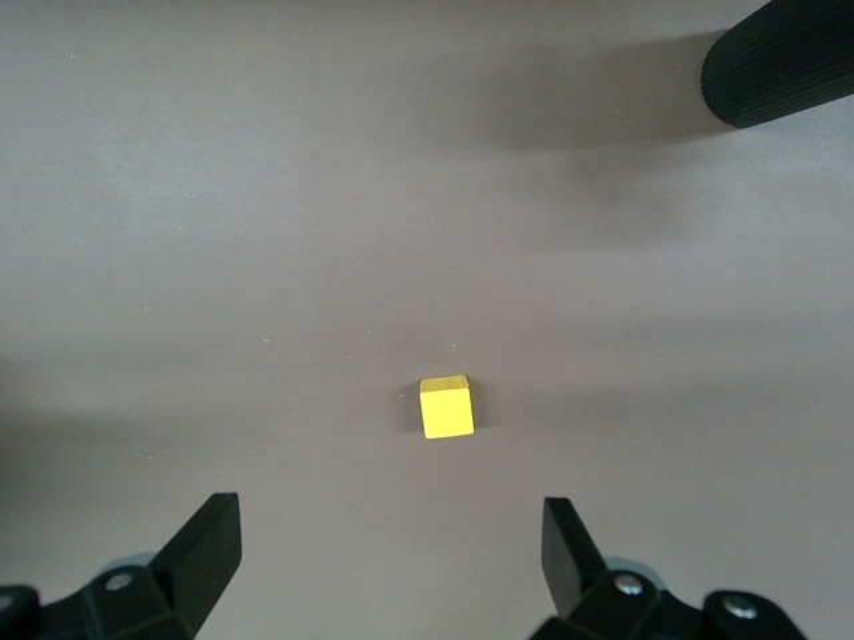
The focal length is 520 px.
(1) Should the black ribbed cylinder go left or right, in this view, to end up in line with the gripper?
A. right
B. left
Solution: B. left
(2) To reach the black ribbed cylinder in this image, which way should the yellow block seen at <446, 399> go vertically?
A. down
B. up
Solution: B. up
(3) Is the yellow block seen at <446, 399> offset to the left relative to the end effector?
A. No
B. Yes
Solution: A. No
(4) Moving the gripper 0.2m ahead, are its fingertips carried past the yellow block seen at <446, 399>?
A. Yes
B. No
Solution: B. No
